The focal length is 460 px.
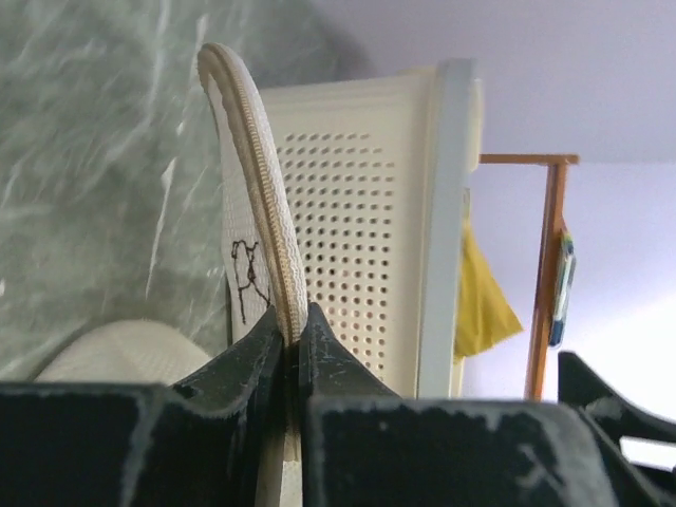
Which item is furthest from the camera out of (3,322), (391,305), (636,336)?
(636,336)

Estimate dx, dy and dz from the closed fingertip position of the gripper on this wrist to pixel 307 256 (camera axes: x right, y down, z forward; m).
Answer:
(-0.011, -0.016, 0.214)

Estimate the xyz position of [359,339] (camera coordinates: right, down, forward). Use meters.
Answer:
(0.016, 0.067, 0.354)

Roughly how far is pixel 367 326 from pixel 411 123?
0.154 metres

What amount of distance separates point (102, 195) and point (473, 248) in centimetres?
24.7

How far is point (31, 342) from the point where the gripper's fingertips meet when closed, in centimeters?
16.4

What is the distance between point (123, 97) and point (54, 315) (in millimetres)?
135

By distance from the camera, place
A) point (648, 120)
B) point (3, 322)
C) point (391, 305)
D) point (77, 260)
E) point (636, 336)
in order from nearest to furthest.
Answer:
1. point (3, 322)
2. point (77, 260)
3. point (391, 305)
4. point (648, 120)
5. point (636, 336)

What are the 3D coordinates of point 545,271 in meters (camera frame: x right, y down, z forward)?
(0.256, 0.023, 0.573)

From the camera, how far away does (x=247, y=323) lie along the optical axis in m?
0.391

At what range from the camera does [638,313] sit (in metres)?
0.803

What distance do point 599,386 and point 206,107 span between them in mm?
406

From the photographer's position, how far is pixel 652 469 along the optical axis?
37.3 centimetres

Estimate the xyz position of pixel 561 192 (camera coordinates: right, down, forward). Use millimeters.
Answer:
(270, -74, 563)

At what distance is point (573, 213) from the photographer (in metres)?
0.862

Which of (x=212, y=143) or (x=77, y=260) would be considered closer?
(x=77, y=260)

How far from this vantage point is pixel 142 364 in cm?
26.6

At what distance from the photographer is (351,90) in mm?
349

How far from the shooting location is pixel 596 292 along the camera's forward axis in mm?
827

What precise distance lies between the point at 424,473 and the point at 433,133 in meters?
0.305

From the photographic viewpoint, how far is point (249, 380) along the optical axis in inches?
3.24

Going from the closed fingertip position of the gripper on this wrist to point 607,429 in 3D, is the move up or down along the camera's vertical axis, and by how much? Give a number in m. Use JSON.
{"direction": "down", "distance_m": 0.132}

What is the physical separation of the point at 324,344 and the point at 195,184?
277mm

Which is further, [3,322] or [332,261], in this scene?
[332,261]

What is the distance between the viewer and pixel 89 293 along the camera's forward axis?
0.840ft

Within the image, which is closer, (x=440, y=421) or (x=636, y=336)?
(x=440, y=421)

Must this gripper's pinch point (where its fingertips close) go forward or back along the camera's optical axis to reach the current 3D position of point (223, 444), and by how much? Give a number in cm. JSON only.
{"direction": "back", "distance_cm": 10.3}
